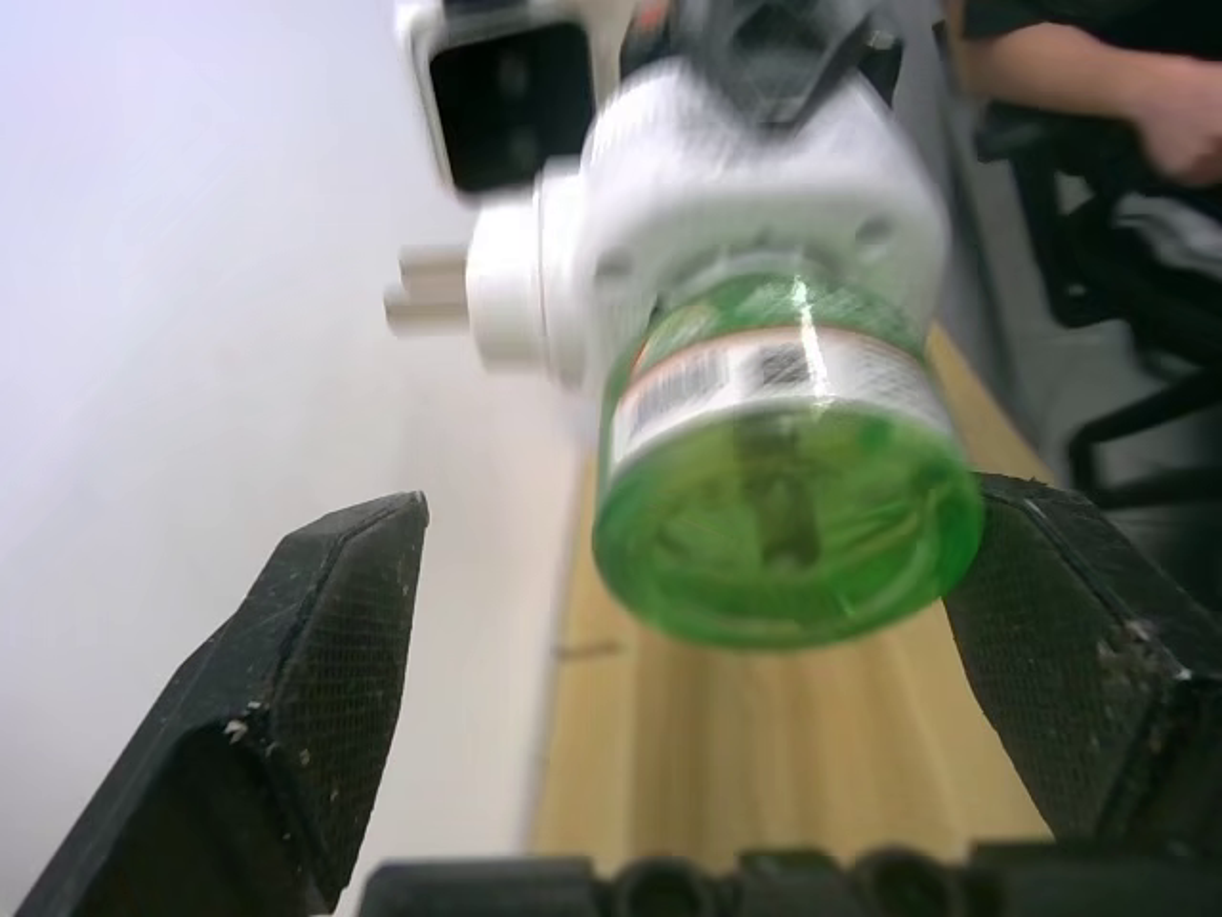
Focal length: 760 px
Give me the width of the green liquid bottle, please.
About 4.1cm

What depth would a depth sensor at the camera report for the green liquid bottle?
About 8.0cm

